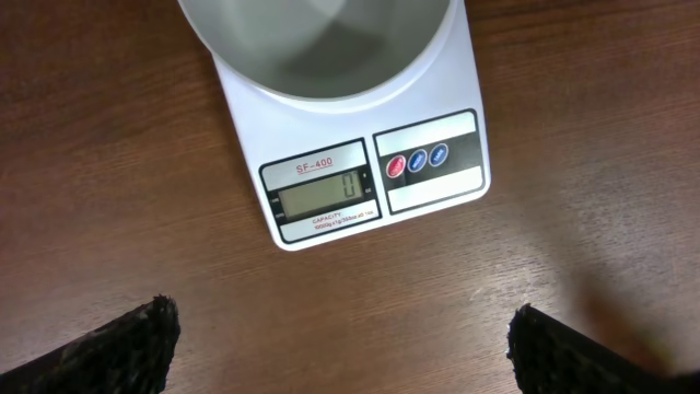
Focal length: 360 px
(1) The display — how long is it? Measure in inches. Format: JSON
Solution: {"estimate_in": 2.0}
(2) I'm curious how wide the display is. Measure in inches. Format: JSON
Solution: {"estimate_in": 0.7}
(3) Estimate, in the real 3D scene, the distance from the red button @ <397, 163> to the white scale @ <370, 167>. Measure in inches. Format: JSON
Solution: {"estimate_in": 0.7}
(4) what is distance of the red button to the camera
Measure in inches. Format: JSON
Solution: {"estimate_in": 9.0}
